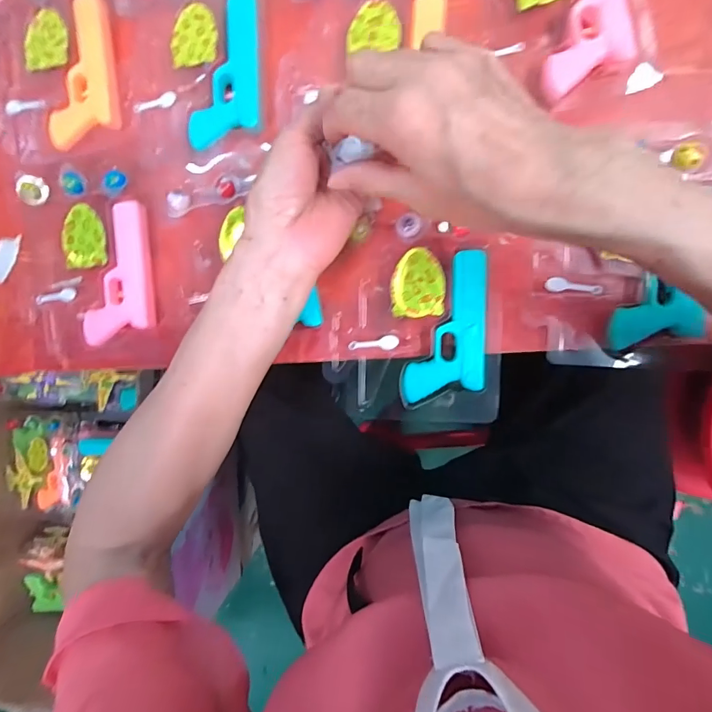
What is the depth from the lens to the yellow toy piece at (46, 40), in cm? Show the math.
Edge pixels: (46, 8), (46, 70)
Physical size parallel to the image plane ≈ 5.4 cm
Size in the image = 70 - 8 = 62 px
Focal length ≈ 430 px
Distance = focal length * physical size / size in the image = 430 * 5.4 / 62 = 37.5 cm
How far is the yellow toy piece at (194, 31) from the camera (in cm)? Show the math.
Edge pixels: (194, 2), (194, 67)
Physical size parallel to the image plane ≈ 5.3 cm
Size in the image = 67 - 2 = 65 px
Distance = focal length * physical size / size in the image = 430 * 5.3 / 65 = 35.1 cm
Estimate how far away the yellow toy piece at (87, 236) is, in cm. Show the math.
Edge pixels: (84, 203), (84, 269)
Physical size parallel to the image plane ≈ 5.7 cm
Size in the image = 269 - 203 = 66 px
Distance = focal length * physical size / size in the image = 430 * 5.7 / 66 = 37.1 cm
